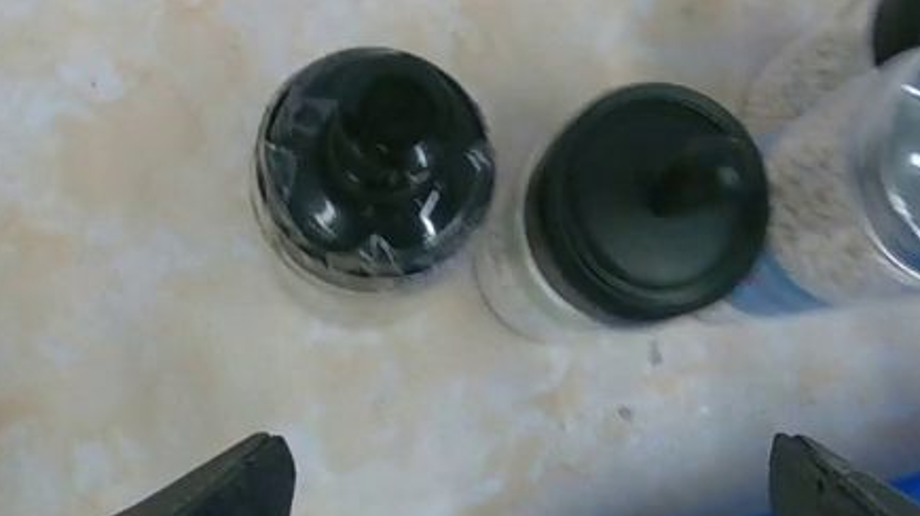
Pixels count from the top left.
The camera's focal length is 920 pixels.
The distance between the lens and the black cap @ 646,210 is 231mm.
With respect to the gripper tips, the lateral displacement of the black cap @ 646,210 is 30mm to the right.
